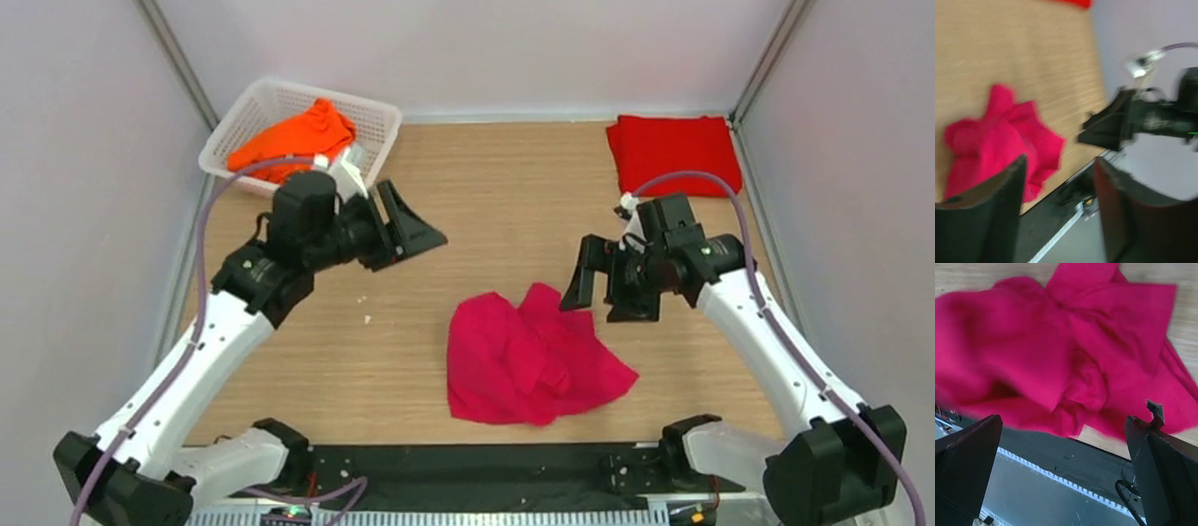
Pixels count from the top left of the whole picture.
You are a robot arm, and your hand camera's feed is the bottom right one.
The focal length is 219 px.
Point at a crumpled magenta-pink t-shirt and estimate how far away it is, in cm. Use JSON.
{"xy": [1065, 359], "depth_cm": 25.5}
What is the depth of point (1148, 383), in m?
0.247
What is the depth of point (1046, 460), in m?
0.431
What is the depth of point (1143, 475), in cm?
11.6
